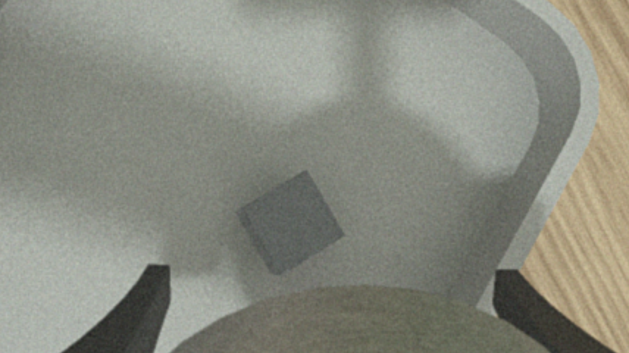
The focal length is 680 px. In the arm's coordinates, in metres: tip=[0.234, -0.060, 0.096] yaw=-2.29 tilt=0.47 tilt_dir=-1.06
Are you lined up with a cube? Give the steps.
Cube: at (290, 224)
Spot straight below the gripper: (297, 276)
Offset right in the image ≈ -0.007 m
Offset up in the image ≈ 0.015 m
Image right, in the arm's axes = (cos(yaw), sin(yaw)) = (cos(-2.29), sin(-2.29)) = (-0.659, -0.752)
Image up, in the arm's axes = (-sin(yaw), cos(yaw)) = (0.752, -0.659)
Move = offset right · image right + offset up · image up = -0.007 · (-0.659, -0.752) + 0.015 · (0.752, -0.659) = (0.016, -0.005) m
Target = tip + move = (0.234, -0.060) + (0.016, -0.005) = (0.250, -0.065) m
Length of the move = √(0.016² + (-0.005)²) = 0.017 m
Lined up (within 0.02 m)? 0.017 < 0.02, so yes
